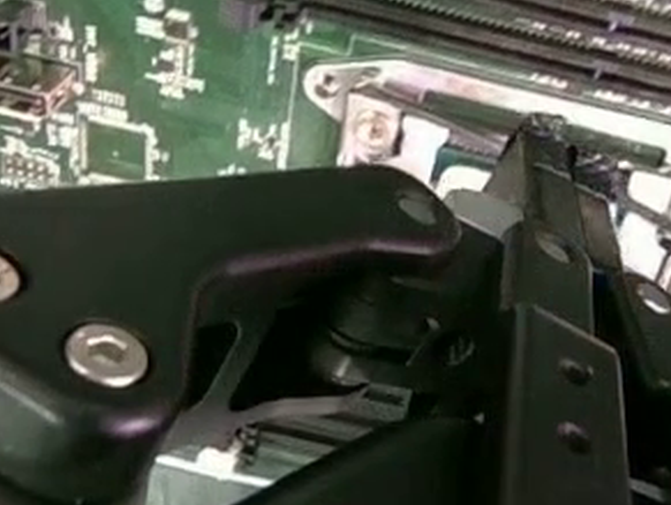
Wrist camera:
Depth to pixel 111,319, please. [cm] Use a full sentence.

Pixel 111,319 lies at roughly 7.8 centimetres from the camera.

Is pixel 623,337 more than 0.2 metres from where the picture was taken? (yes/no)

No.

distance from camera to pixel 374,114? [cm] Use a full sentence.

Looking through the camera, pixel 374,114 is about 19.0 centimetres away.

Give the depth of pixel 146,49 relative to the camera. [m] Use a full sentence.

Pixel 146,49 is at a depth of 0.201 metres.

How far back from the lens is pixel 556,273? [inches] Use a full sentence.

In this image, the depth of pixel 556,273 is roughly 4.3 inches.

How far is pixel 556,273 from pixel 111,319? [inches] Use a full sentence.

In the real scene, pixel 556,273 and pixel 111,319 are separated by 2.2 inches, point to point.

